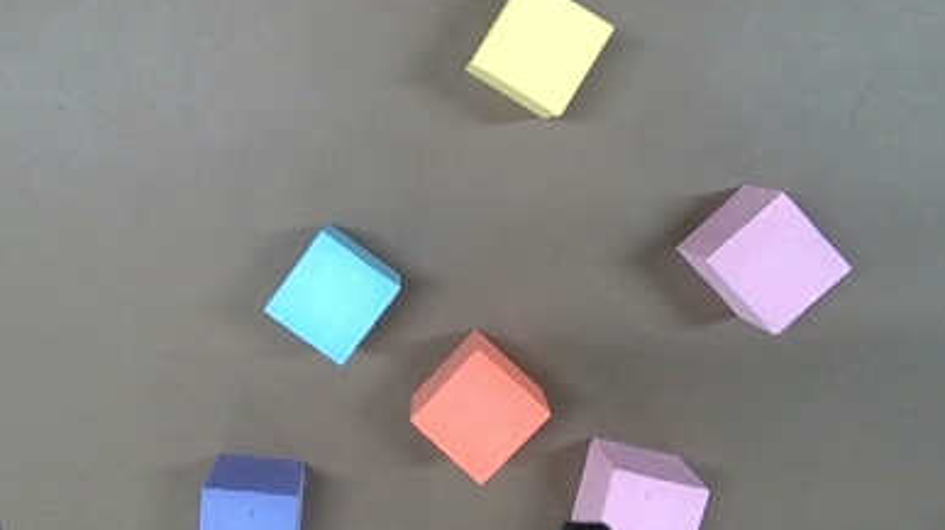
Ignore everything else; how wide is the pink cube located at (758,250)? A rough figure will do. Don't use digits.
Eighty millimetres

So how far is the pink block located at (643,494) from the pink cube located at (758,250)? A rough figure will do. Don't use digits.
One hundred sixty-three millimetres

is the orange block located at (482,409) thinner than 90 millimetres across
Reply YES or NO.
YES

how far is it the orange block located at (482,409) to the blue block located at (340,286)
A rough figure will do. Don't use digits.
One hundred thirteen millimetres

